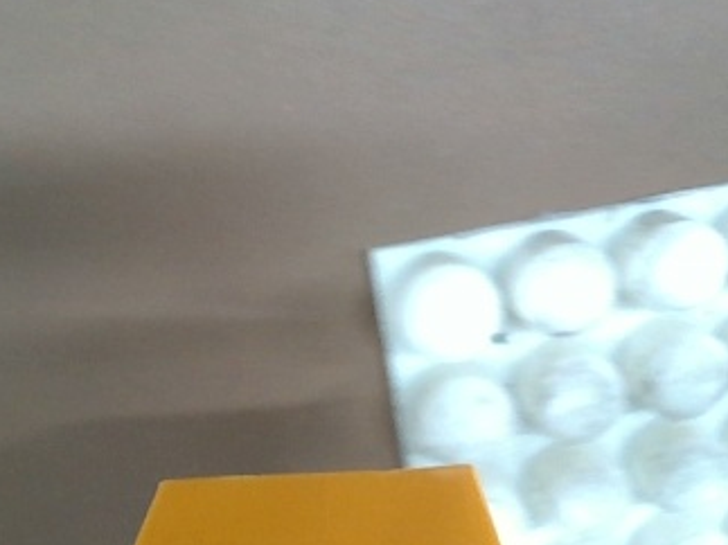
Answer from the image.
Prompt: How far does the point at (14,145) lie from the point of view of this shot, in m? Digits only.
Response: 0.222

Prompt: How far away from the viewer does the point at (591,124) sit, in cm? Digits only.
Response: 24.1

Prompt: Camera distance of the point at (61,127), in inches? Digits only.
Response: 8.7

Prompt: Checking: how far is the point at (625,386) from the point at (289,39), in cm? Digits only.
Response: 13.1

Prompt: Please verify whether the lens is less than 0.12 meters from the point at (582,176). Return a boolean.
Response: False

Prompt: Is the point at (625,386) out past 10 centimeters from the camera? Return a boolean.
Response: True

